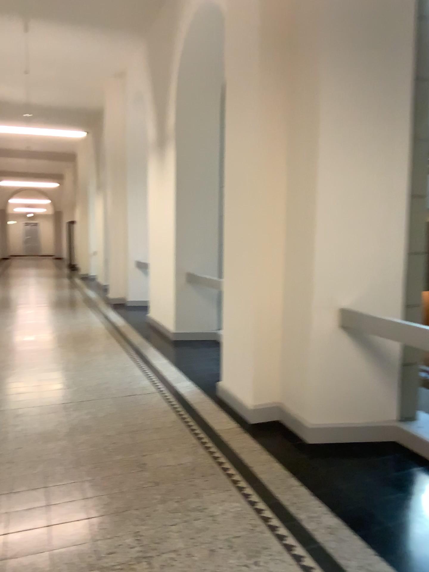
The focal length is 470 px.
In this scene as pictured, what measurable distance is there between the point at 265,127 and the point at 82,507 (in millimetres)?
2754

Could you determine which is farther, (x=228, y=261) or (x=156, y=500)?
(x=228, y=261)

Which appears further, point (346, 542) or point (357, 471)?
point (357, 471)

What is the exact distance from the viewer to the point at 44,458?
307 cm

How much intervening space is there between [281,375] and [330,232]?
3.97ft

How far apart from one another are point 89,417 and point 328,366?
1.89 meters

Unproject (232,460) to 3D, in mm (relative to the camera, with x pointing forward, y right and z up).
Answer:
(3051, 109, -1132)

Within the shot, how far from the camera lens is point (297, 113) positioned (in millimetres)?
3457

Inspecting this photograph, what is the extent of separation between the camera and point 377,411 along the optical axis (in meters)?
3.40

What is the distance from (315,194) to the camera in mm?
3252

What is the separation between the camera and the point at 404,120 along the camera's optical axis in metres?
3.20

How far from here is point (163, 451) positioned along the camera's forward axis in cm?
317

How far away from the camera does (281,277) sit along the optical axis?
11.9ft

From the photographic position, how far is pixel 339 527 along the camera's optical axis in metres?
2.36

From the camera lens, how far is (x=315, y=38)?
3225 mm

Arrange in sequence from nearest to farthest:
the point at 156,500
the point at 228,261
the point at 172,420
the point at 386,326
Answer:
the point at 156,500 < the point at 386,326 < the point at 172,420 < the point at 228,261

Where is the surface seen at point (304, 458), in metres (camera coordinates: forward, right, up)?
(3.09, 0.58, -1.13)

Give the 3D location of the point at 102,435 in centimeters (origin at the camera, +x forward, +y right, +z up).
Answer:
(340, -81, -109)

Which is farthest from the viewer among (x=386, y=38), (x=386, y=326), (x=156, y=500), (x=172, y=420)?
(x=172, y=420)

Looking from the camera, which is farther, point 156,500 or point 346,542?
point 156,500

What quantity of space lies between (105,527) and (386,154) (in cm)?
283

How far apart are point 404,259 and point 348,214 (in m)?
0.51

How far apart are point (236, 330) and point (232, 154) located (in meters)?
1.45
